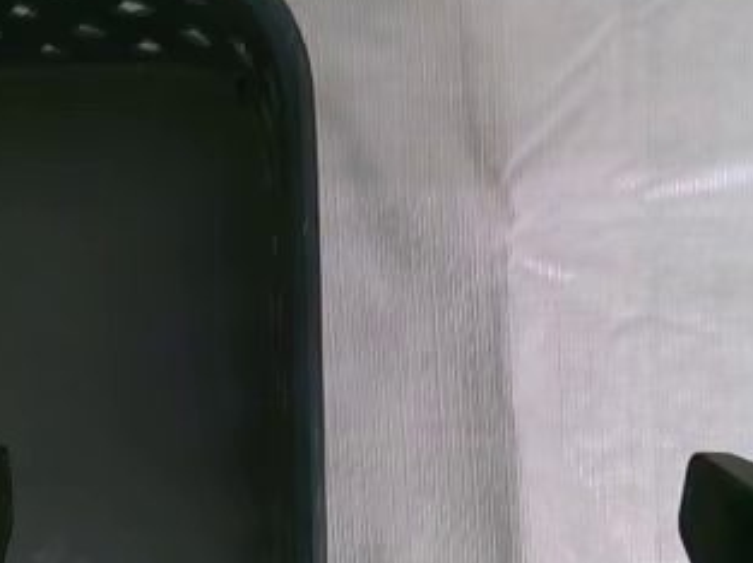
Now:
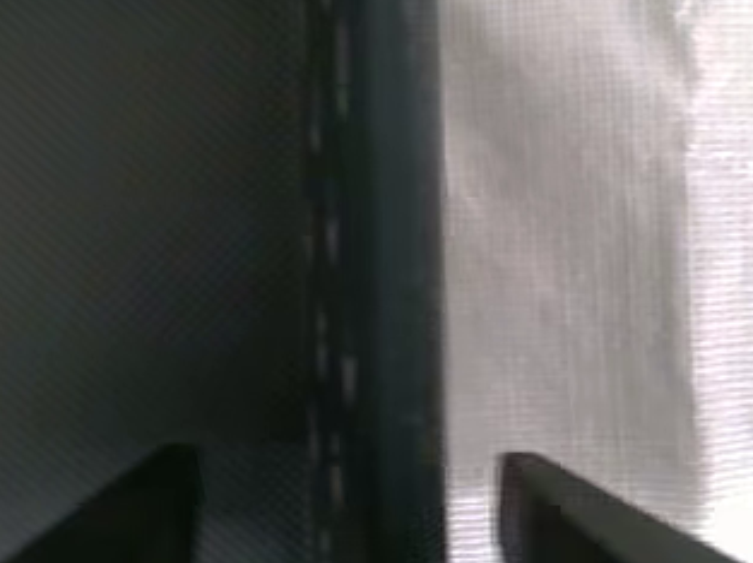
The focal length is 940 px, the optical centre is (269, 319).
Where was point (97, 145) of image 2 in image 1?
[145, 253]
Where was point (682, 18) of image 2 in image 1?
[505, 179]
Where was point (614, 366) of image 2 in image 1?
[465, 392]
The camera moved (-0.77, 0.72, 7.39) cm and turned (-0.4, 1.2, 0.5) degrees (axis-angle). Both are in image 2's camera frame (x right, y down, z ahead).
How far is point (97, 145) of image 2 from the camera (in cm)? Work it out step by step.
Match in image 1: (145, 253)
Lens distortion: small
Corrected for the turn = (145, 253) rotated by (0.4, -1.2, -0.5) degrees = (124, 247)
Disparity in y = 247 - 145 = 102 px
Pixels from centre = 247 - 319 = -72 px
Depth = (focal length · move down - pixels from centre · move ahead) / disparity = (940 · 0.72 - (-72) · 7.39) / 102 = (676.8 - (-532.08)) / 102 = 1208.88 / 102 = 11.9 cm
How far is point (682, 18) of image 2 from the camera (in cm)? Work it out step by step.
Match in image 1: (505, 179)
Lens distortion: small
Corrected for the turn = (505, 179) rotated by (0.4, -1.2, -0.5) degrees = (483, 171)
Disparity in x = 483 - 682 = -199 px
Pixels from centre = 483 - 269 = 214 px
Depth = (focal length · move right - pixels from centre · move ahead) / disparity = (940 · (-0.77) - 214 · 7.39) / (-199) = (-723.8 - 1581.46) / (-199) = -2305.26 / (-199) = 11.6 cm
